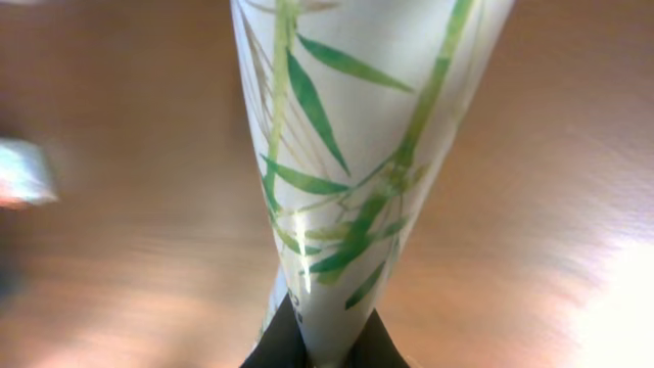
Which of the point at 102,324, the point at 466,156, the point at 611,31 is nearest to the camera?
the point at 611,31

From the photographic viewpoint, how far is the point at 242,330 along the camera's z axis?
1.172ft

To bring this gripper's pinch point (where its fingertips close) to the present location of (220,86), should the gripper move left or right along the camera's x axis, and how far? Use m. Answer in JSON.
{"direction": "left", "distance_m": 0.077}

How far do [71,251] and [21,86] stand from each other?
0.221 meters

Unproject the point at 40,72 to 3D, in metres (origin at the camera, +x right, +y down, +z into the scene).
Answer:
(-0.277, -0.108, 0.321)

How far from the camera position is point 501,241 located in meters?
0.208

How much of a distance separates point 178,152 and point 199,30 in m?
0.107

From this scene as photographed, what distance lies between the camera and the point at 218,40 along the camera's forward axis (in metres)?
0.234

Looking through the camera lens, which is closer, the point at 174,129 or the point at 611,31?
the point at 611,31

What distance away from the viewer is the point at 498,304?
226mm

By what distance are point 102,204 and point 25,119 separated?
0.125 metres

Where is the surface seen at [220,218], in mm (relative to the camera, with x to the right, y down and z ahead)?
(-95, 32, 302)

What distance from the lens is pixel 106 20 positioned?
266mm

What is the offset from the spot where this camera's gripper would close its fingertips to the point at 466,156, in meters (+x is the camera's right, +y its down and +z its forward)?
(0.085, -0.050, 0.102)

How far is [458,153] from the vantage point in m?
0.198

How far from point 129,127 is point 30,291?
478mm

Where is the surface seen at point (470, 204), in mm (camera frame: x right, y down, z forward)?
(92, 14, 207)

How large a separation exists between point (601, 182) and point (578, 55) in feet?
0.223

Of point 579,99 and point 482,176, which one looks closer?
point 579,99

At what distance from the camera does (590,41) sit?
0.509 ft

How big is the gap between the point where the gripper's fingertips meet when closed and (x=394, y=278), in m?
0.170

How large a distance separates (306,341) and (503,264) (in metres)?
0.187

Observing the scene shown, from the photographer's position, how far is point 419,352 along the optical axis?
27.0 cm

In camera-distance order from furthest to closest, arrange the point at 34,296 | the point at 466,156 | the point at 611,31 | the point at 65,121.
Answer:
the point at 34,296
the point at 65,121
the point at 466,156
the point at 611,31

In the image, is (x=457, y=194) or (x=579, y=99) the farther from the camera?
(x=457, y=194)

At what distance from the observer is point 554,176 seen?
18.2 centimetres

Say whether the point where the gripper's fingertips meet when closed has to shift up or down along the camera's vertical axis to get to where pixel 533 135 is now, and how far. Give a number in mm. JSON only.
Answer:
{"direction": "up", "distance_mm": 61}
